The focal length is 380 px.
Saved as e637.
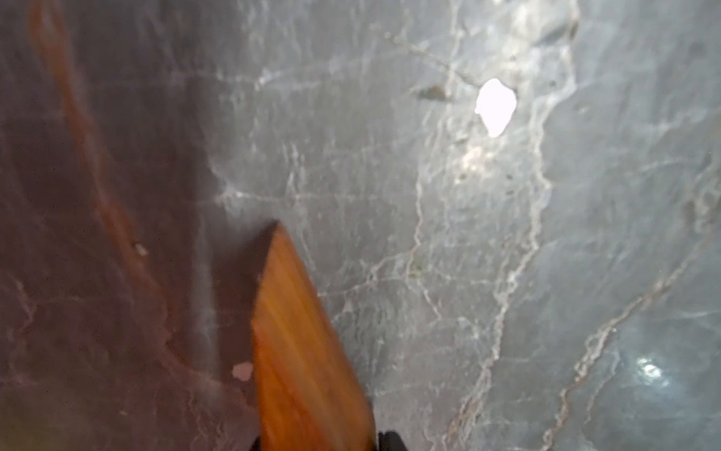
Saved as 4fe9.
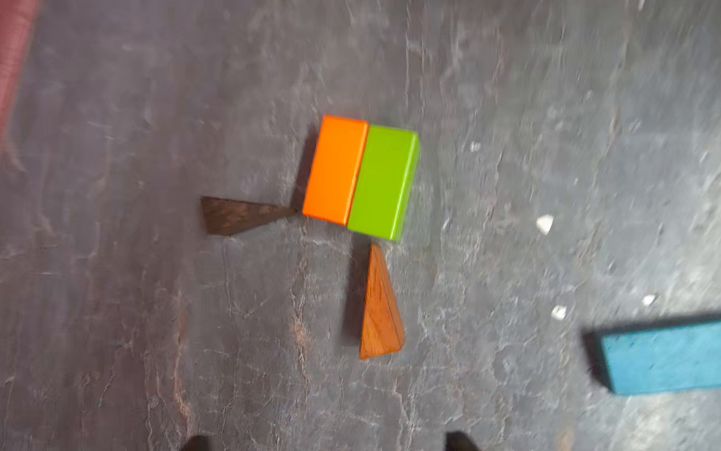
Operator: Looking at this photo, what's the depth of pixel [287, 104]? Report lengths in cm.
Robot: 27.9 centimeters
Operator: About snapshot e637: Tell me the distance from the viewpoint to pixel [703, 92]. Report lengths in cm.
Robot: 7.2 centimeters
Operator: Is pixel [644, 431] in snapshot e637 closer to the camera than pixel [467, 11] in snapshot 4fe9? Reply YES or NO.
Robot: YES
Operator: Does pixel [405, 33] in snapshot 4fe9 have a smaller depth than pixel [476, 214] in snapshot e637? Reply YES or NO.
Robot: NO
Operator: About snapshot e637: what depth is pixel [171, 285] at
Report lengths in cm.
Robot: 8.2 centimeters
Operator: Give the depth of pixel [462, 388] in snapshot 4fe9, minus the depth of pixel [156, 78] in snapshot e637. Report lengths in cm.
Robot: 17.5 centimeters
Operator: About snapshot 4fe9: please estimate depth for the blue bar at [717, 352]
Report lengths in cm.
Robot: 20.1 centimeters
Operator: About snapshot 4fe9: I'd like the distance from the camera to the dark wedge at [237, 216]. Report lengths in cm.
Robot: 24.9 centimeters
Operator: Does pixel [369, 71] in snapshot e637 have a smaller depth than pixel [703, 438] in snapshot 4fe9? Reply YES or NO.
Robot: YES
